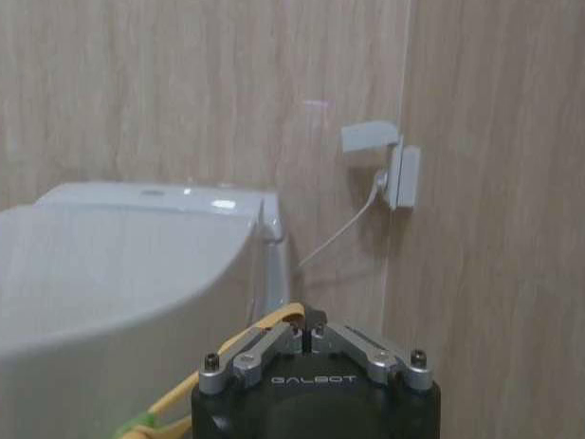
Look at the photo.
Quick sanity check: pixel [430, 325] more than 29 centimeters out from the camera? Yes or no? Yes.
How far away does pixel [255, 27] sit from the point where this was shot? 73.2 centimeters.
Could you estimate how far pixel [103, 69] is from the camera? 74.8 centimeters.
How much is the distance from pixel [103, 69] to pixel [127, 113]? 9.5 centimeters.
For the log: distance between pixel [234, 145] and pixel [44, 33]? 50.8 centimeters.
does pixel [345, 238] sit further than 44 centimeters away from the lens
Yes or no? Yes.
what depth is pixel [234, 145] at 76.6 centimeters.
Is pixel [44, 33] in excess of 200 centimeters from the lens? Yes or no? No.
